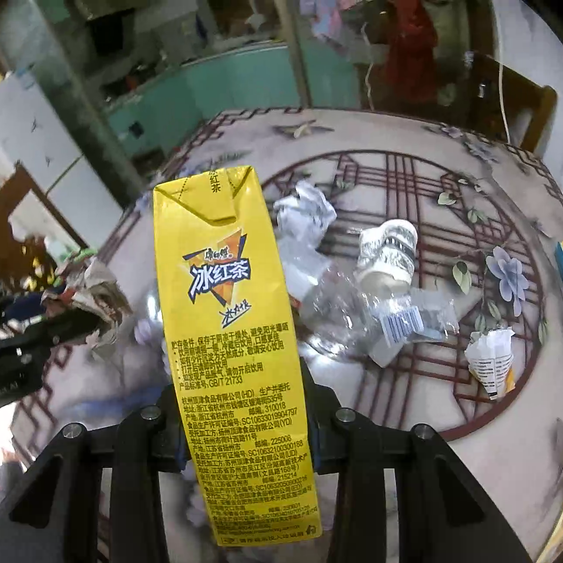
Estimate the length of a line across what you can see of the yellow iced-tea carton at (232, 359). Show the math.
Actual span ≈ 4.0 cm
Edge pixels: (170, 371), (297, 348)
Apparent span = √((297 - 170)² + (371 - 348)²) = 129 px
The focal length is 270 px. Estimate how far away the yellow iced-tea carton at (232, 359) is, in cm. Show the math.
Distance = focal length · actual span / apparent span = 270 · 4.0 / 129 = 8.4 cm
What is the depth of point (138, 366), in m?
0.27
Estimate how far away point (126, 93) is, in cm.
166.9
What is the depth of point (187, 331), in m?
0.08
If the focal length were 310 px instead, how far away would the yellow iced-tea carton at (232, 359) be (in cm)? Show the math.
Distance = focal length · actual span / apparent span = 310 · 4.0 / 129 = 9.6 cm
